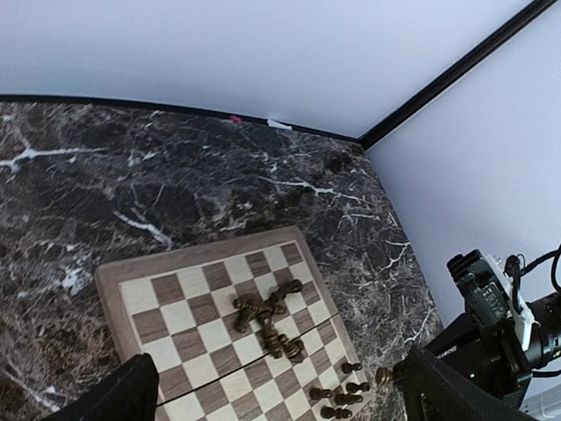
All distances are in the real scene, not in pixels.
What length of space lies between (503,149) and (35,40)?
35.68 inches

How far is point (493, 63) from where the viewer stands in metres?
0.578

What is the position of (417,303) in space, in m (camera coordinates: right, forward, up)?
(0.307, 0.613, -0.206)

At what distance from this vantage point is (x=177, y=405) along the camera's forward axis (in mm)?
233

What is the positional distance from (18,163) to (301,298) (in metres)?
0.391

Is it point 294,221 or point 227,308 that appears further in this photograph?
point 294,221

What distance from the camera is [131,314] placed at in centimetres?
25.2

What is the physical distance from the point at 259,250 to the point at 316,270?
0.096 metres

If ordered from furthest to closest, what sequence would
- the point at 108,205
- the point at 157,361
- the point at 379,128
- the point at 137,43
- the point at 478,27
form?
1. the point at 379,128
2. the point at 478,27
3. the point at 137,43
4. the point at 108,205
5. the point at 157,361

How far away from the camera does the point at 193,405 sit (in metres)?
0.241

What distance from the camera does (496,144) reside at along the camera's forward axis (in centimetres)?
60.1

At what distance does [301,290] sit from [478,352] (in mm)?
237

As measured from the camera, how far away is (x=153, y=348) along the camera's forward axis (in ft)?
0.815

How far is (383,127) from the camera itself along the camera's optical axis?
2.651 feet

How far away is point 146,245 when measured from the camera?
1.052 ft

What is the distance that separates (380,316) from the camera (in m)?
0.511

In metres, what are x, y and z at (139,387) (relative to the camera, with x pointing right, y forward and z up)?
(-0.044, 0.078, -0.056)

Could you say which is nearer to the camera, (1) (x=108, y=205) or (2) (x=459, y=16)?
(1) (x=108, y=205)

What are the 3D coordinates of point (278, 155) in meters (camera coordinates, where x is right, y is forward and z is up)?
(-0.004, 0.547, 0.099)

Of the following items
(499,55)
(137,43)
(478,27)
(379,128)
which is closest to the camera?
(137,43)

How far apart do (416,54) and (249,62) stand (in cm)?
38.2

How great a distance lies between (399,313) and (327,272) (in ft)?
0.663

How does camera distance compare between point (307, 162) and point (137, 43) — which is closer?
point (137, 43)
